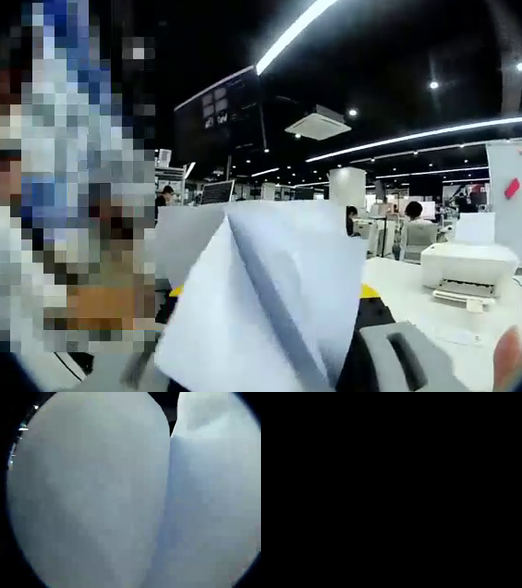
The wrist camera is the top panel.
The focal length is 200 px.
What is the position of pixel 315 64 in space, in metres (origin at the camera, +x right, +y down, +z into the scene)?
(0.697, -1.740, 2.085)

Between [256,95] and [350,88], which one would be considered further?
[350,88]

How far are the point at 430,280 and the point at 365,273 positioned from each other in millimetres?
326

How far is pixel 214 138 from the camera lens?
2.724ft

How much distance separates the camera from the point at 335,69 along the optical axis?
2.079 metres

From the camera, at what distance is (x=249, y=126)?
0.716 meters

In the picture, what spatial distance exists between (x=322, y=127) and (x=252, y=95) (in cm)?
296.5

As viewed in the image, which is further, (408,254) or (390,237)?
(390,237)

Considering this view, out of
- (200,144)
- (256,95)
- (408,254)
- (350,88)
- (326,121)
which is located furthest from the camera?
(326,121)

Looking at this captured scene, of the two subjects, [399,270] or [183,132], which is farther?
[183,132]

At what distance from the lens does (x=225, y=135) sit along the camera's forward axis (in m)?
0.788

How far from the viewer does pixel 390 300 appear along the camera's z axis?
455 millimetres

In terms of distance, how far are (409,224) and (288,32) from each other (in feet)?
7.850

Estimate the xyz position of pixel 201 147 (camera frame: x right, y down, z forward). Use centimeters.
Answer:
(-28.5, -23.1, 88.5)

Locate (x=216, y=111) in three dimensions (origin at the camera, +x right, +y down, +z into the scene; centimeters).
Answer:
(-20.2, -37.6, 79.6)

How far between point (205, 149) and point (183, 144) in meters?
0.183

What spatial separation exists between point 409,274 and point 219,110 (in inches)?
44.50

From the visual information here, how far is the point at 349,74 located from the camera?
2.121 metres

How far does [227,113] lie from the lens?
76.4 cm

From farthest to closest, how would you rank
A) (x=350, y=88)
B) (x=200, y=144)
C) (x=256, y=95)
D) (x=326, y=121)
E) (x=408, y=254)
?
1. (x=326, y=121)
2. (x=350, y=88)
3. (x=408, y=254)
4. (x=200, y=144)
5. (x=256, y=95)

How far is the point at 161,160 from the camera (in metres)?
4.241

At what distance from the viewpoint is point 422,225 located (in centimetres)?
161.4

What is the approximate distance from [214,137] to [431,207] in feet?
10.123
